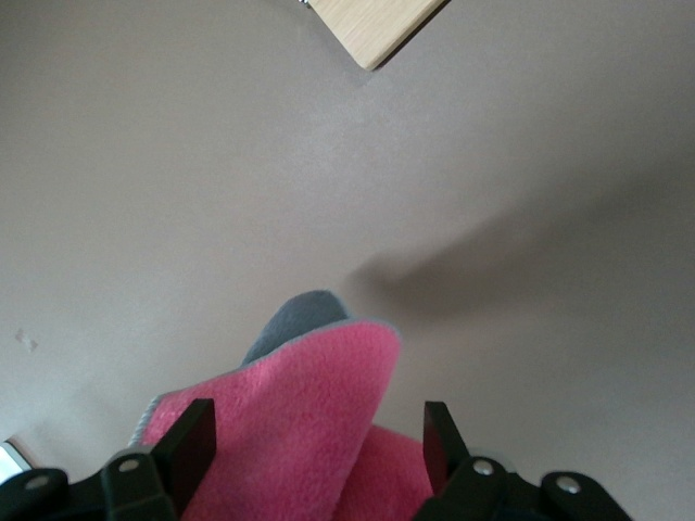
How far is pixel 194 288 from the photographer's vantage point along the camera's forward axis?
40.0cm

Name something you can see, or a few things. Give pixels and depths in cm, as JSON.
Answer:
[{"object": "folded pink cloth", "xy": [294, 423], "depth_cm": 14.5}]

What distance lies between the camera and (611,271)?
288 mm

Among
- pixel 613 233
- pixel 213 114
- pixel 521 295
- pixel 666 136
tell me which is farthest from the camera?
pixel 213 114

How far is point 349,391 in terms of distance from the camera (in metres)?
0.16

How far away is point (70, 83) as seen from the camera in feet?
1.21

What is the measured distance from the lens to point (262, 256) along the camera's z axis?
1.203 feet

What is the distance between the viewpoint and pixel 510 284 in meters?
0.31

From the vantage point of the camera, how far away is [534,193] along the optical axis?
0.942 feet

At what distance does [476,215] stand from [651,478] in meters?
0.25

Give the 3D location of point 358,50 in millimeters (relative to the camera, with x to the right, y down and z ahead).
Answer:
(6, -141, 279)

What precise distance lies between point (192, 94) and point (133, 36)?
0.07 m

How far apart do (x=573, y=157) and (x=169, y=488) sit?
0.933ft

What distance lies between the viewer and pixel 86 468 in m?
0.55

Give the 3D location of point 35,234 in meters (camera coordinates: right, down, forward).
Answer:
(-0.333, -0.029, 0.441)

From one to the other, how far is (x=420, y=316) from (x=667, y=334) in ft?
0.56

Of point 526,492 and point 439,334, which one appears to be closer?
point 526,492

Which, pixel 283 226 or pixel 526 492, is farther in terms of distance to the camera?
pixel 283 226
